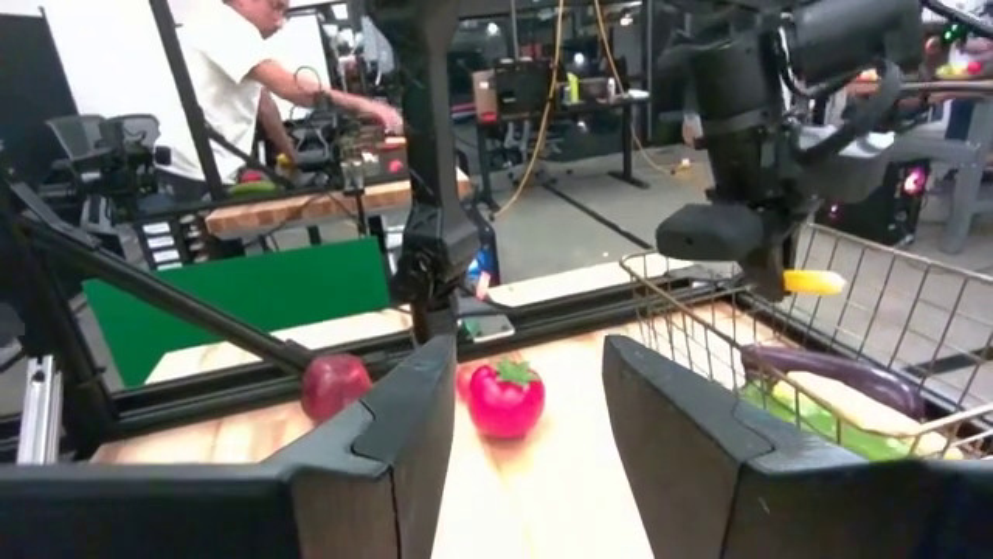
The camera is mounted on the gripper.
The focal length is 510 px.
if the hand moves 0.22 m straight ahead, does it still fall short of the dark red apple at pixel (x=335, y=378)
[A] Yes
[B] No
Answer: [A]
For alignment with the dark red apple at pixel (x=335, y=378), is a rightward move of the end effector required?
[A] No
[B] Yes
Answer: [A]
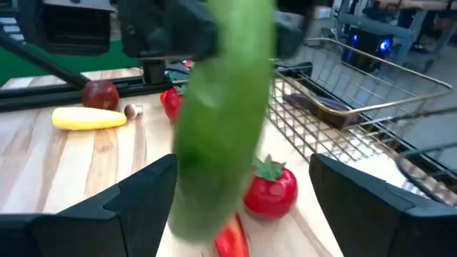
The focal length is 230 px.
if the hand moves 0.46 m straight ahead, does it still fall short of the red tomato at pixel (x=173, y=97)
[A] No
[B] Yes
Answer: [A]
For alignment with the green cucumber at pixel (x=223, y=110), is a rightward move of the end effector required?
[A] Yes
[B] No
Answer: [B]
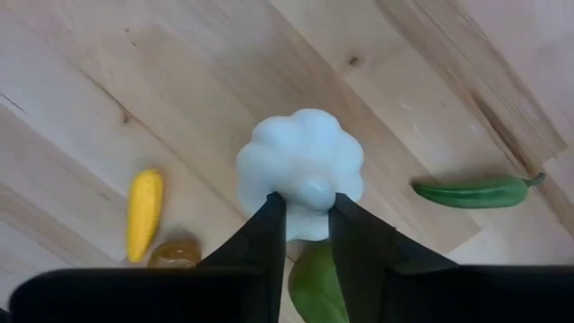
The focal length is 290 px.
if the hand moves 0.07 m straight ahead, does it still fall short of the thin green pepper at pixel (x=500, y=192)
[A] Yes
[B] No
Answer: [B]
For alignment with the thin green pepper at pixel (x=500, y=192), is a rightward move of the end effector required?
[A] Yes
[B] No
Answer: [A]
